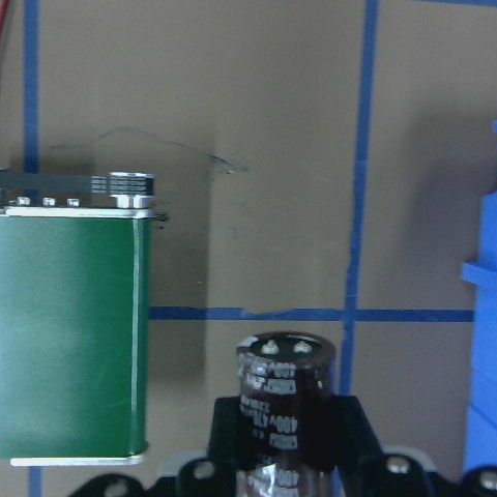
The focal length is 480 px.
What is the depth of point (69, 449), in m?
0.294
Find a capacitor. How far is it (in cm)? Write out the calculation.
Location: (285, 367)
Opposite edges: (240, 414), (326, 414)
Apparent size = 326 − 240 = 86 px
Physical size ≈ 2.5 cm
Depth = focal length × physical size / apparent size = 480 × 2.5 / 86 = 14.0 cm
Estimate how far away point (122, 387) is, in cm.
29.4
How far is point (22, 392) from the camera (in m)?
0.288
